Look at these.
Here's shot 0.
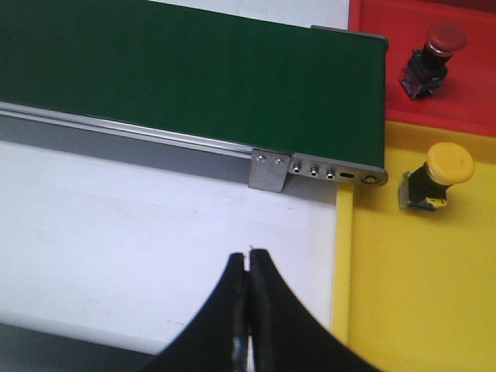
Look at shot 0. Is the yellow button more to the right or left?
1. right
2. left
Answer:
1. right
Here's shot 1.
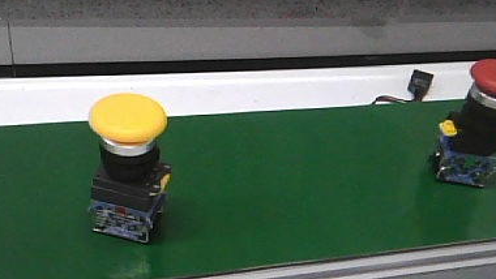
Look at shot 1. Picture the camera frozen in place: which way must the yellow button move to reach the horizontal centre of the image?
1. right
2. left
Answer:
1. right
